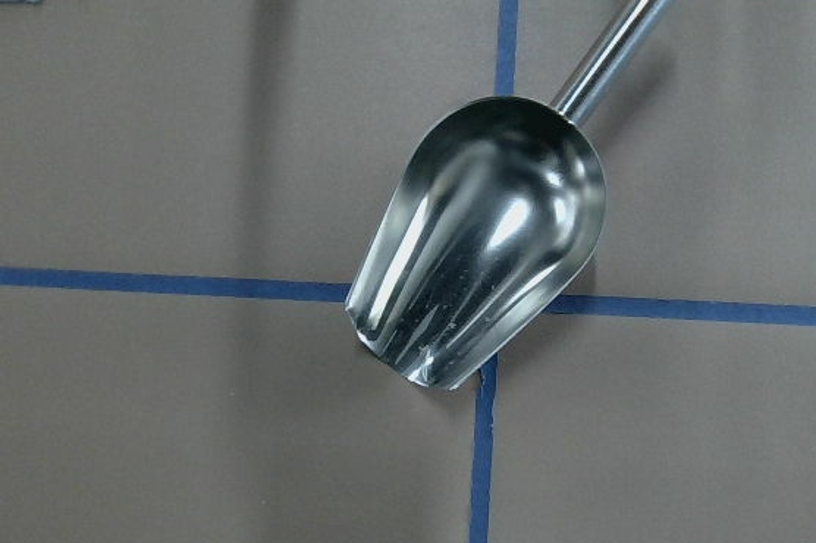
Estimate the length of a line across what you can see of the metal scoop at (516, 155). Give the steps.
Physical size ≈ 8.4 cm
Opposite edges: (443, 120), (604, 197)
Size in pixels = √((604 − 443)² + (197 − 120)²) = 178 px
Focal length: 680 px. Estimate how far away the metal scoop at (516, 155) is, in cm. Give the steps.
Depth = focal length × physical size / size in pixels = 680 × 8.4 / 178 = 32.1 cm
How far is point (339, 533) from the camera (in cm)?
35.1
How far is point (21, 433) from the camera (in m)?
0.362
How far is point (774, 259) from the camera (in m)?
0.349
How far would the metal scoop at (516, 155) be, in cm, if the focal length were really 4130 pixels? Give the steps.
Depth = focal length × physical size / size in pixels = 4130 × 8.4 / 178 = 194.9 cm
